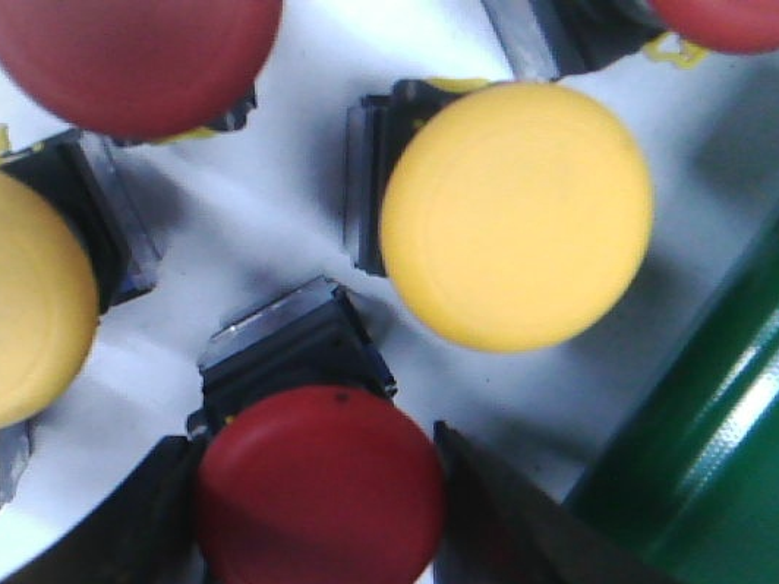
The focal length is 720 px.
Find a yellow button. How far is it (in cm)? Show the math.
Location: (517, 215)
Edge pixels: (382, 217), (652, 217)
Span in the image = 652 - 382 = 270 px
Real span ≈ 3.8 cm
Depth = focal length · real span / span in the image = 720 · 3.8 / 270 = 10.1 cm
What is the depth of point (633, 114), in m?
0.17
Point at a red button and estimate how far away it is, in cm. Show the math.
Location: (322, 498)
Edge pixels: (198, 504), (442, 504)
Span in the image = 442 - 198 = 244 px
Real span ≈ 3.8 cm
Depth = focal length · real span / span in the image = 720 · 3.8 / 244 = 11.2 cm
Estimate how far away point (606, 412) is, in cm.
19.5
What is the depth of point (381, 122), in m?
0.13
